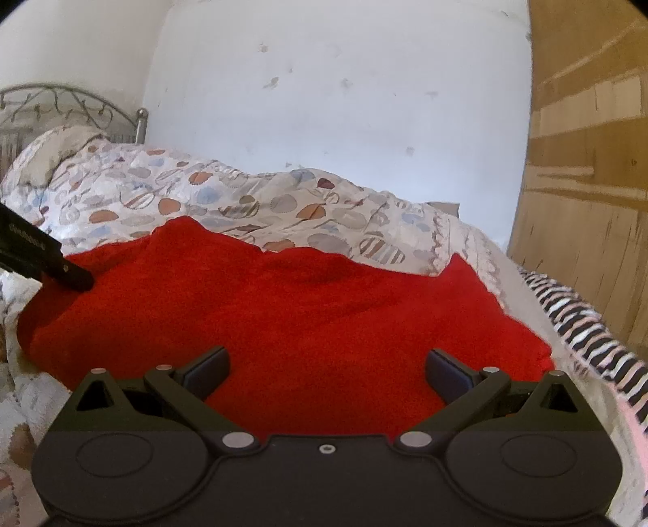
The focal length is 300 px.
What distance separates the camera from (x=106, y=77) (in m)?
1.11

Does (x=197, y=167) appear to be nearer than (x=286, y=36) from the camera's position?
Yes

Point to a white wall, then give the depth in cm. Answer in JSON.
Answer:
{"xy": [324, 101], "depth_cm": 135.8}

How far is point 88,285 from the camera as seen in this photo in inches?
7.21

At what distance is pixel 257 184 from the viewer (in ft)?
2.16

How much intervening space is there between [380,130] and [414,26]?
2.184ft

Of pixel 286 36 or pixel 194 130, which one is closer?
pixel 286 36

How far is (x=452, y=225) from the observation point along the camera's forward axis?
645 mm

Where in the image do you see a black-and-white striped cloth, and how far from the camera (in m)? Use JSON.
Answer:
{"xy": [574, 320], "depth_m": 0.411}

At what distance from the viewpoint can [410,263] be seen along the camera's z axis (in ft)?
1.57

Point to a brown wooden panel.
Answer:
[587, 161]

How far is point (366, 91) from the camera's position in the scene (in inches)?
51.27

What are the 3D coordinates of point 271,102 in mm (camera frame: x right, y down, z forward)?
(-304, -944, 1403)

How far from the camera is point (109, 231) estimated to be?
1.381ft

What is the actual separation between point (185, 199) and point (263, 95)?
115.0cm

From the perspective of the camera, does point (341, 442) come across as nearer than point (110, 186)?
Yes

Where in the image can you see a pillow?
(60, 149)

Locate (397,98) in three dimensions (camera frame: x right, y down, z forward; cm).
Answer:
(34.4, -89.5, 128.2)

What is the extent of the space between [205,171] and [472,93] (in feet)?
4.35

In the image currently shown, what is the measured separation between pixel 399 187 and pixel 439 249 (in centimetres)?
97.1

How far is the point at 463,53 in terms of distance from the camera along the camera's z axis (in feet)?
3.67

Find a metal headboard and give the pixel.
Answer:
(73, 106)
